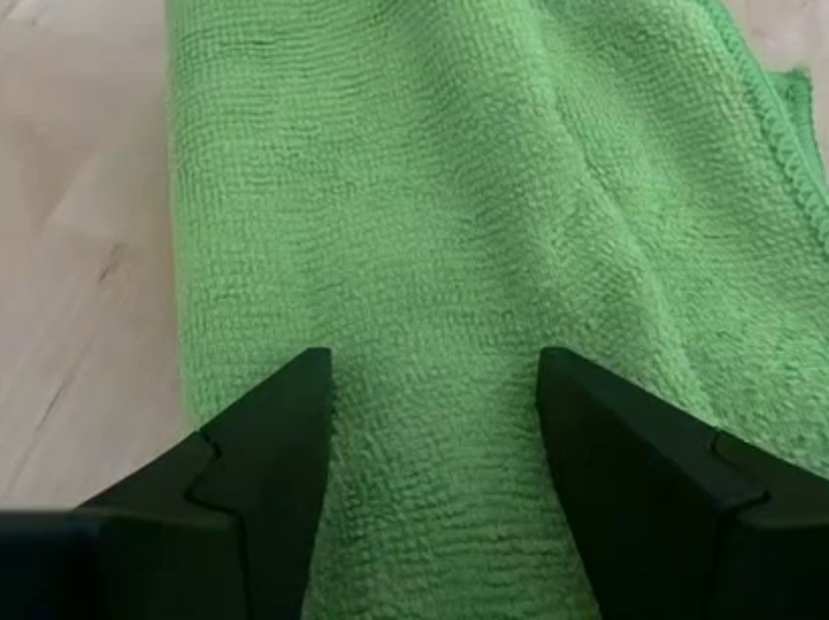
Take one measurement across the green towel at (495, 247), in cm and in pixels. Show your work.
Physical span ≈ 13.2 cm
Opposite edges: (181, 329), (819, 164)
Span in pixels = √((819 - 181)² + (329 - 164)²) = 659 px
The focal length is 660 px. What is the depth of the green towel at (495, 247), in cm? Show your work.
Distance = focal length · physical span / span in pixels = 660 · 13.2 / 659 = 13.2 cm
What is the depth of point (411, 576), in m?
0.100
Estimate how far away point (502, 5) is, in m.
0.141
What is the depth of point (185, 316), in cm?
12.1
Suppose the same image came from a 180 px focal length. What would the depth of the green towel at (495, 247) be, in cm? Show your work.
Distance = focal length · physical span / span in pixels = 180 · 13.2 / 659 = 3.6 cm
